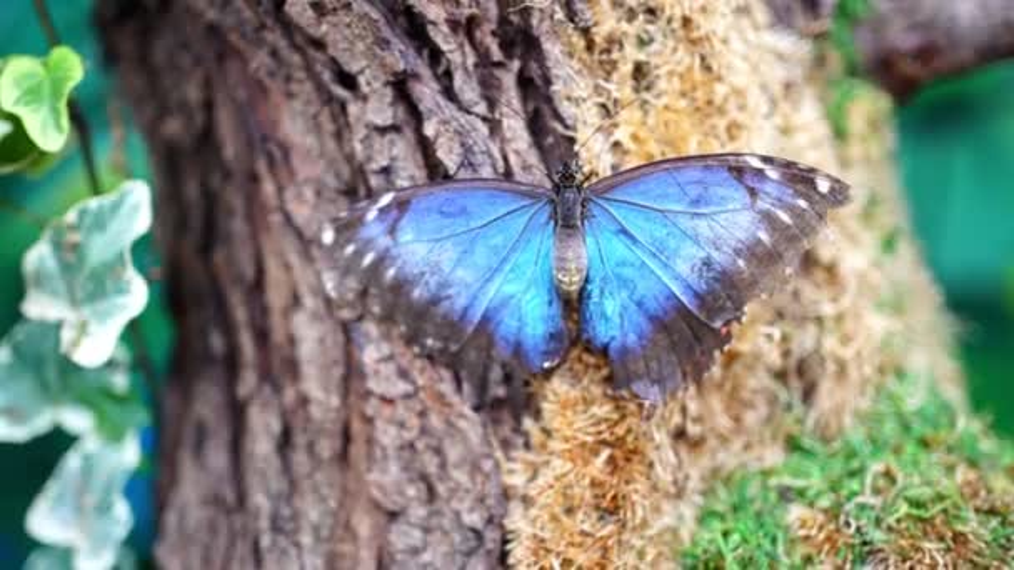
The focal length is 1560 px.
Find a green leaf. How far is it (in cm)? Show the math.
Location: (90, 272)
Endpoints: (65, 354), (124, 182)
Span in the image = sqrt((124 - 65)^2 + (354 - 182)^2) = 182 px
Real span: about 4.2 cm
Depth = focal length * real span / span in the image = 1560 * 4.2 / 182 = 36.0 cm
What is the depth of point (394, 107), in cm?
34.4
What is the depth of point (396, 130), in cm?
34.6
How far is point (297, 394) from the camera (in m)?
0.373
